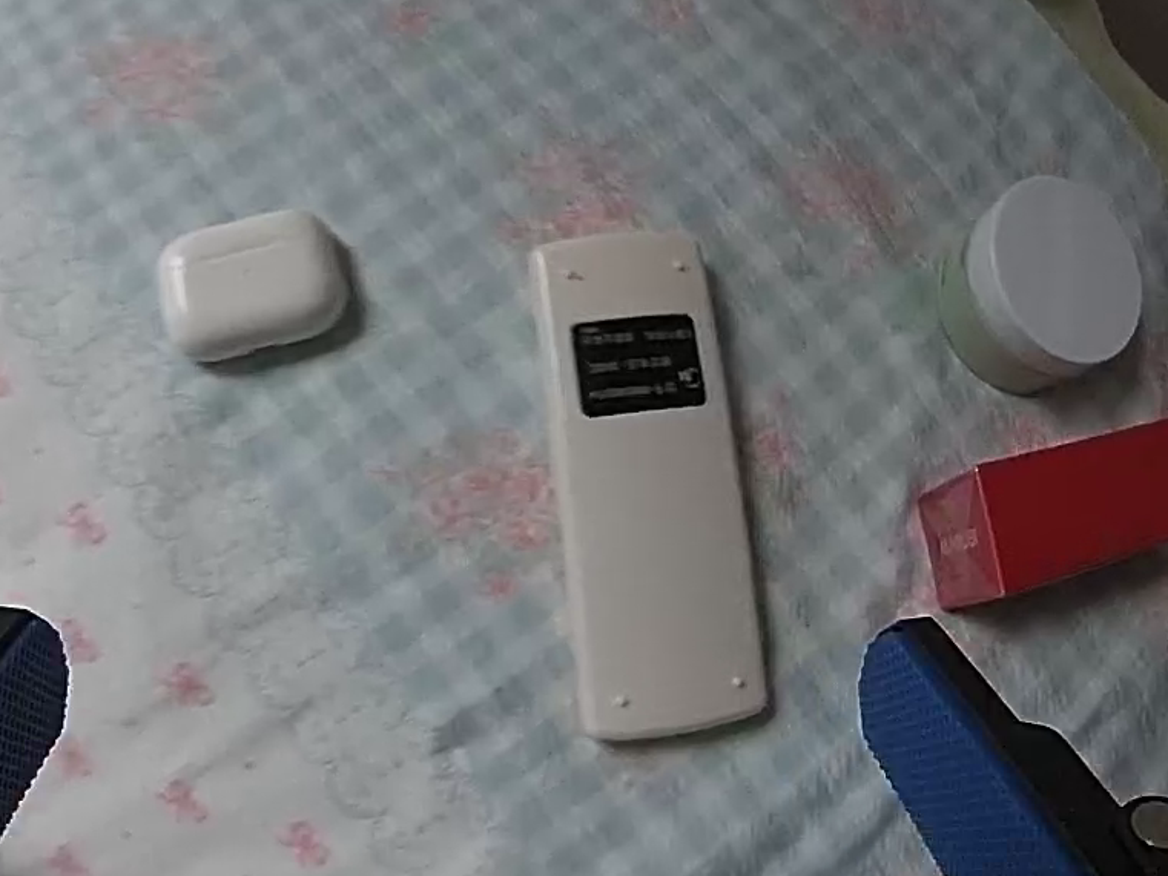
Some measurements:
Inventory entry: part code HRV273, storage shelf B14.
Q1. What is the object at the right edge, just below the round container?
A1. It is a red rectangular box.

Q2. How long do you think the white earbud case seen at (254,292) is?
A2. 0.070 metres.

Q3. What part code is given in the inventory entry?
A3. HRV273

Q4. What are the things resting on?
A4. A checked fabric with pink flowers

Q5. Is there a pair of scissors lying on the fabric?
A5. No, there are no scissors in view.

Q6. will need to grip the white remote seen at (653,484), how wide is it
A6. 0.064 metres.

